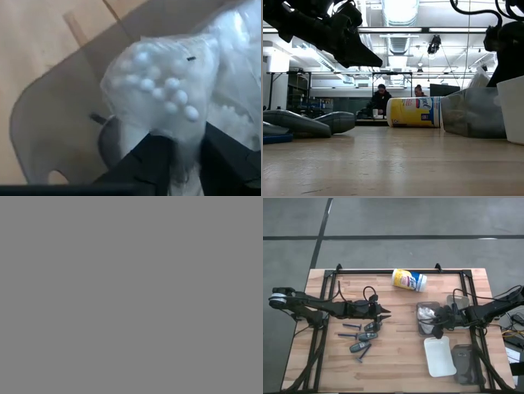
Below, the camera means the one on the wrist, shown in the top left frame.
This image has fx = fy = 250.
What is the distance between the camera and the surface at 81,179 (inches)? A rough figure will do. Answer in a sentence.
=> In camera coordinates, the surface at 81,179 has a depth of 8 inches.
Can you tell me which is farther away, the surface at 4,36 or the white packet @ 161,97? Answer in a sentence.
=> Of the surface at 4,36 and the white packet @ 161,97, the more distant from the viewpoint is the surface at 4,36.
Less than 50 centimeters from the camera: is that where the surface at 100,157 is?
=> yes
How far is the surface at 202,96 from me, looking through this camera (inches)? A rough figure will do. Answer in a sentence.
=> The camera sees the surface at 202,96 at a depth of 4 inches.
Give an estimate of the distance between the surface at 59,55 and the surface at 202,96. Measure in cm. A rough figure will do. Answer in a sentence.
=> The surface at 59,55 and the surface at 202,96 sit about 19 centimeters from each other.
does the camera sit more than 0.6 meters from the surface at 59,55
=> no
